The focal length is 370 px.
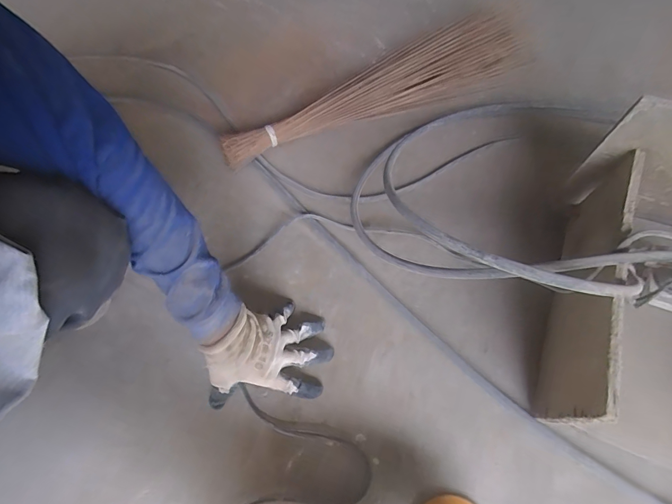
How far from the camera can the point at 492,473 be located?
450mm

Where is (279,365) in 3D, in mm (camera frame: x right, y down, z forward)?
(-73, 148, 484)

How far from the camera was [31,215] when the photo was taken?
0.818 ft

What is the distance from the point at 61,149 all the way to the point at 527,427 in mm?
569

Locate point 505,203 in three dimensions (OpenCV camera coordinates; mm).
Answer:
(294, -84, 652)

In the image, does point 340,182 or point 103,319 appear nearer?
point 103,319

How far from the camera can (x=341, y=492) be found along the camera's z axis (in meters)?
0.450

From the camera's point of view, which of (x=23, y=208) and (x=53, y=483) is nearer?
(x=23, y=208)

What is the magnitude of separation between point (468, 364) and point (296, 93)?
628 mm

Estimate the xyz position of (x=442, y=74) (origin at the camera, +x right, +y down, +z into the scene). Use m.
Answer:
(0.219, -0.366, 0.768)

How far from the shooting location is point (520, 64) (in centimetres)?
77.0

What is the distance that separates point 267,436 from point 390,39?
85.0cm

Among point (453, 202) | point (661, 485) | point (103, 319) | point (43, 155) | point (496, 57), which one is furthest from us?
point (496, 57)

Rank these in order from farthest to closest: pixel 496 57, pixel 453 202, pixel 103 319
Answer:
1. pixel 496 57
2. pixel 453 202
3. pixel 103 319

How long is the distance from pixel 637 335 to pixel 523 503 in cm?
29.5

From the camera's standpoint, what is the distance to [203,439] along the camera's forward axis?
0.488 metres

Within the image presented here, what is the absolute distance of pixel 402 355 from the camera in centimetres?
52.7

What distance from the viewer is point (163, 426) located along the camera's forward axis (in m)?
0.496

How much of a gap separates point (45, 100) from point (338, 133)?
1.739 ft

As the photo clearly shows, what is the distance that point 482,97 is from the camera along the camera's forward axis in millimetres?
749

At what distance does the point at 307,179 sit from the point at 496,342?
416mm

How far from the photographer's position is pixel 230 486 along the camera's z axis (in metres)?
0.459

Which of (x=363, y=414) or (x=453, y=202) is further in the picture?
(x=453, y=202)
